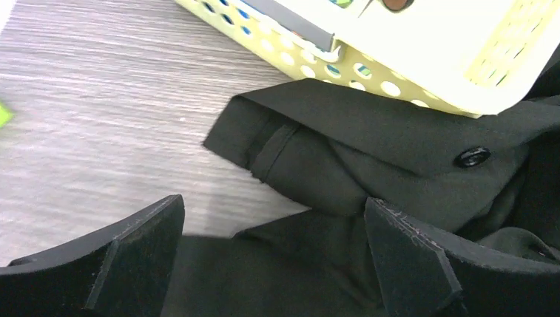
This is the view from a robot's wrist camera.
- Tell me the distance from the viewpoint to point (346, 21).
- Approximately 12.0 cm.
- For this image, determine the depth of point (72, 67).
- Approximately 21.2 cm.
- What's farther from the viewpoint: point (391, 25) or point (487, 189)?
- Point (391, 25).
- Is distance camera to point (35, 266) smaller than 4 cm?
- No.
